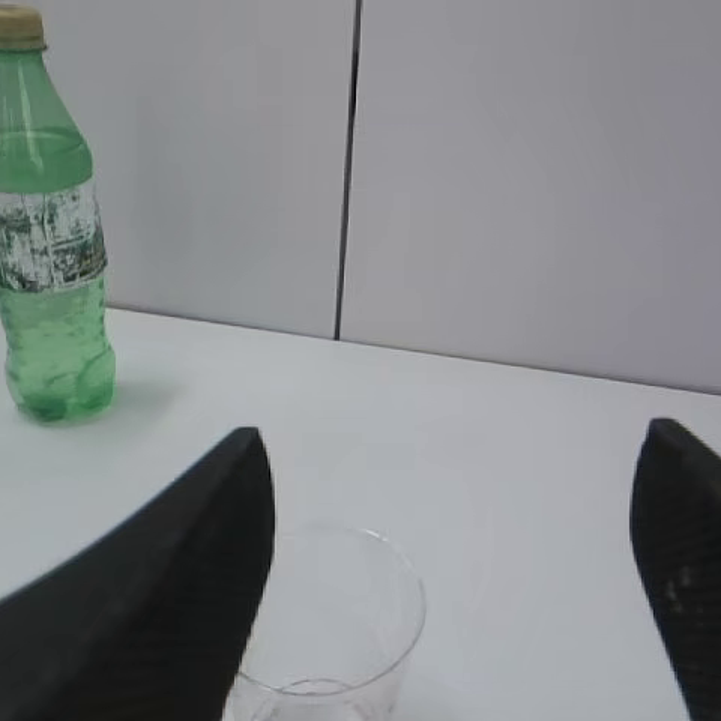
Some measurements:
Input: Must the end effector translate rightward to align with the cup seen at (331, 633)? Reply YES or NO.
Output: NO
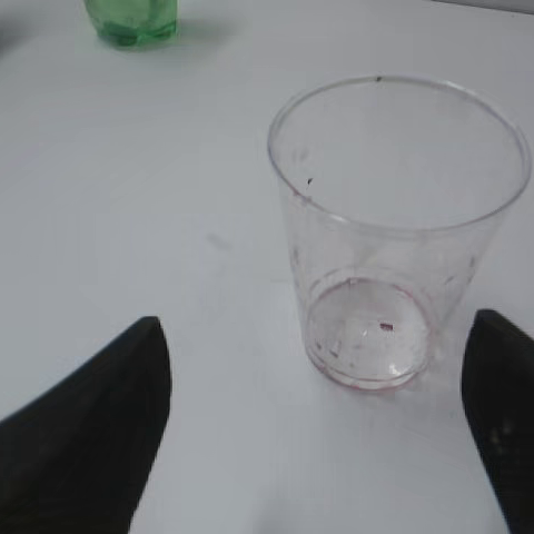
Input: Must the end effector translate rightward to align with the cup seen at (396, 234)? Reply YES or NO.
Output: YES
